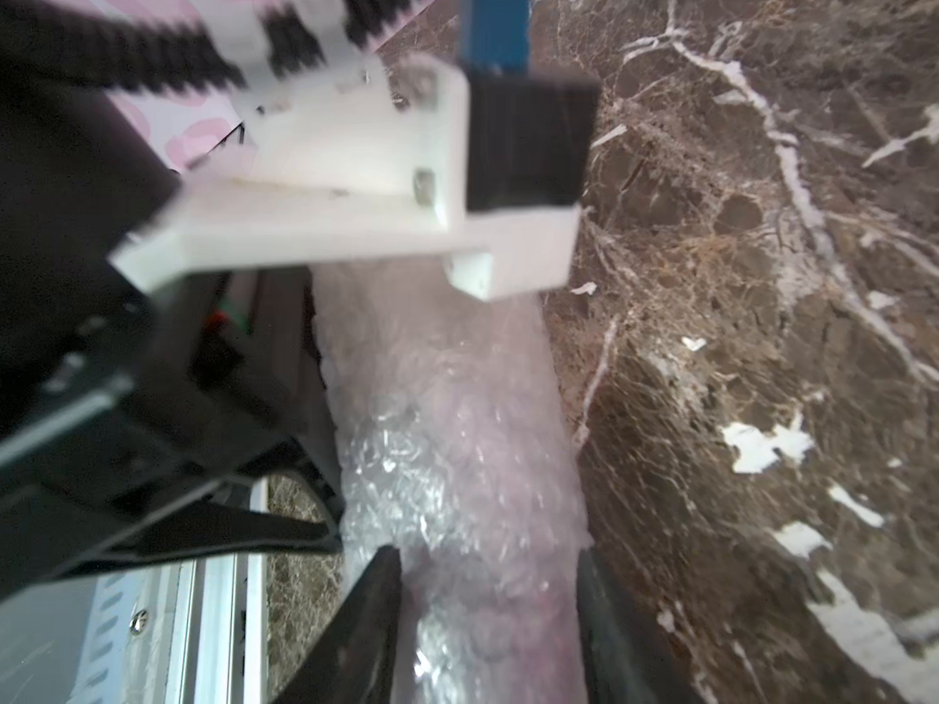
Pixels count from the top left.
<question>How far sideways, vertically and forward or back is the bubble wrap seen at [460, 476] from the tool tip (centimetres)?</question>
<answer>0.8 centimetres to the left; 1.0 centimetres up; 1.6 centimetres forward</answer>
<question>Along the gripper's forward direction, how far do the fingertips have left to the white plastic bracket seen at [347, 187] (centimetres)?</question>
<answer>2.8 centimetres</answer>
<question>Need to align with the white plastic bracket seen at [347, 187]: what's my horizontal and vertical correction (centimetres)?</question>
<answer>3.0 centimetres to the left; 7.4 centimetres up</answer>
